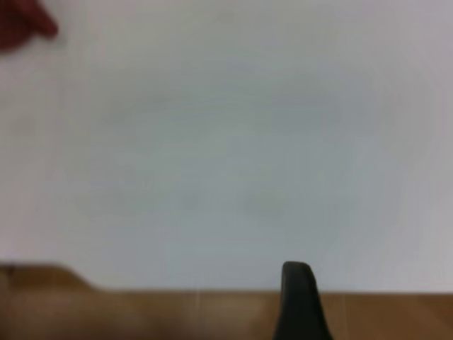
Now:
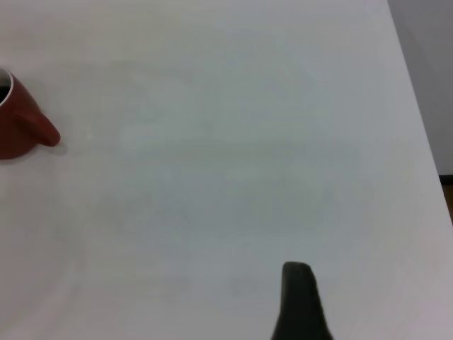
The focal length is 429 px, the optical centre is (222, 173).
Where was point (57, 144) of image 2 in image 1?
[55, 33]
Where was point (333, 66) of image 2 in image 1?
out of view
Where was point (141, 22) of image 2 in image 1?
out of view
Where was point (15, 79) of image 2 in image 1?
out of view
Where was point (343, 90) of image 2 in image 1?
out of view
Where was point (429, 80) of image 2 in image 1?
out of view
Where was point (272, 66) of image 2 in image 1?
out of view
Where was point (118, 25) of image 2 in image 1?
out of view
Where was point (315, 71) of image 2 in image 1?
out of view
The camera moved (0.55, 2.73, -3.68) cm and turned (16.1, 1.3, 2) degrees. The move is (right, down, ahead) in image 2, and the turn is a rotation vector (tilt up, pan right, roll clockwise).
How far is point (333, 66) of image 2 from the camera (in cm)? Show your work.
Match in image 1: out of view, so can't triangulate
Estimated depth ~ 62.7 cm
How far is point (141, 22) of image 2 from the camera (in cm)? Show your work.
Match in image 1: out of view, so can't triangulate
Estimated depth ~ 66.1 cm
